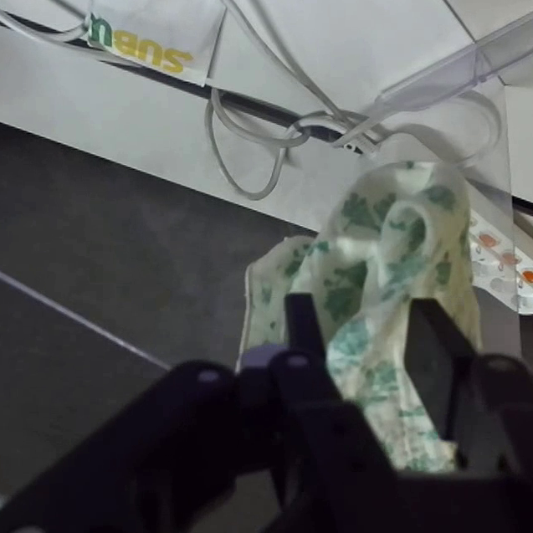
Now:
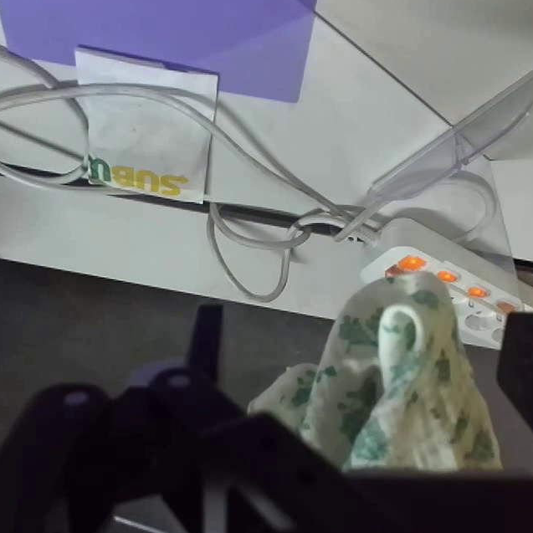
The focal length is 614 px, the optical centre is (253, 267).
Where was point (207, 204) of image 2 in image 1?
[208, 88]
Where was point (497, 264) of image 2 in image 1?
[487, 196]
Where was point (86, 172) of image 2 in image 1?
[86, 33]
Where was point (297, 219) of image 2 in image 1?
[298, 119]
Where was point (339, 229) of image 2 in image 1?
[339, 135]
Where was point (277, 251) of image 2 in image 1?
[272, 149]
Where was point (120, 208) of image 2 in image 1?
[117, 79]
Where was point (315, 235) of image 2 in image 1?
[313, 139]
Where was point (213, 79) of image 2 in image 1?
out of view
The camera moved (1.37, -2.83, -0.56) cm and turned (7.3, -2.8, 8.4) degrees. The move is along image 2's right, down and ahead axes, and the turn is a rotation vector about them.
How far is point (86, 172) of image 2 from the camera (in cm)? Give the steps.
Same point in image 1: (86, 33)
Lens distortion: small
Corrected for the turn = (86, 33) rotated by (-7.3, 2.8, -8.4) degrees = (98, 144)
Parallax in y = 144 - 172 = -28 px
Pixels from centre = 144 - 267 = -123 px
Depth = (focal length × move down - pixels from centre × move ahead) / parallax = (614 × (-2.83) - (-123) × (-0.56)) / (-28) = (-1737.62 - 68.88) / (-28) = -1806.5 / (-28) = 64.5 cm
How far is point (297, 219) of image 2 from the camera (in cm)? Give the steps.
Same point in image 1: (298, 119)
Lens distortion: small
Corrected for the turn = (298, 119) rotated by (-7.3, 2.8, -8.4) degrees = (311, 192)
Parallax in y = 192 - 219 = -27 px
Pixels from centre = 192 - 267 = -75 px
Depth = (focal length × move down - pixels from centre × move ahead) / parallax = (614 × (-2.83) - (-75) × (-0.56)) / (-27) = (-1737.62 - 42) / (-27) = -1779.62 / (-27) = 65.9 cm
